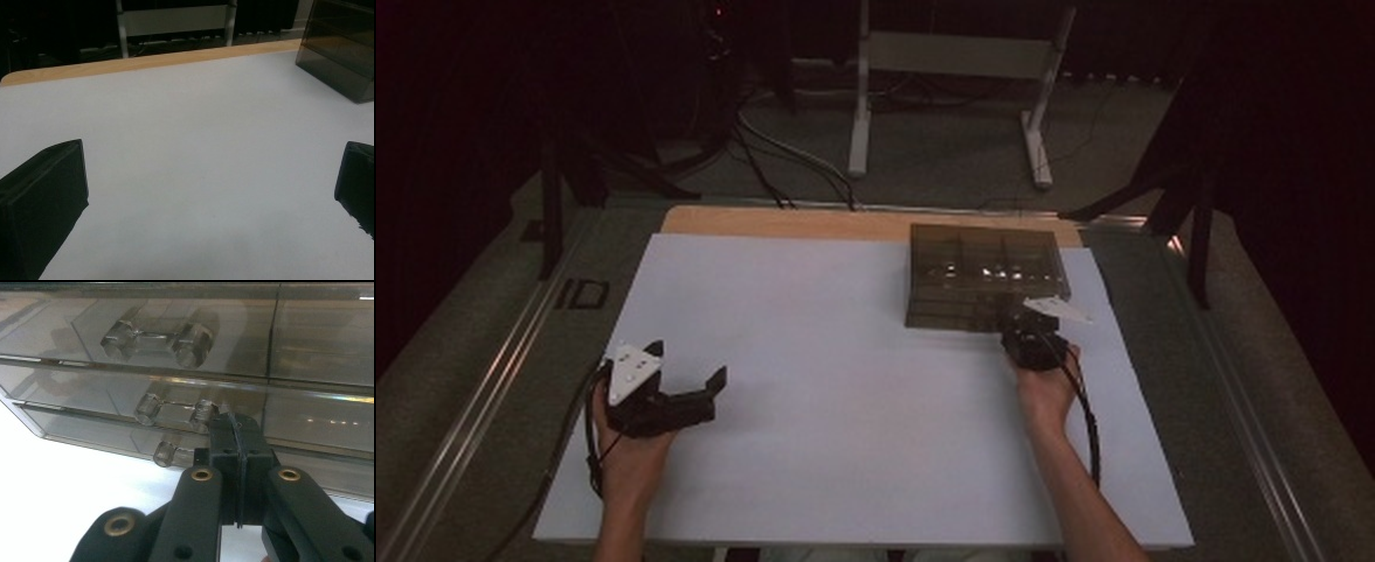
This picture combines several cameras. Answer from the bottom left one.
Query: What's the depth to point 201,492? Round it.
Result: Measured from the camera, point 201,492 is 6 cm away.
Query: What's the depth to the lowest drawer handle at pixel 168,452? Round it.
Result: Measured from the camera, the lowest drawer handle at pixel 168,452 is 13 cm away.
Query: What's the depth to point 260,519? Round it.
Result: Measured from the camera, point 260,519 is 8 cm away.
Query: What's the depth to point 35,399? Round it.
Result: Measured from the camera, point 35,399 is 15 cm away.
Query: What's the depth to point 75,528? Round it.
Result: Measured from the camera, point 75,528 is 14 cm away.
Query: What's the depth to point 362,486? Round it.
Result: Measured from the camera, point 362,486 is 11 cm away.
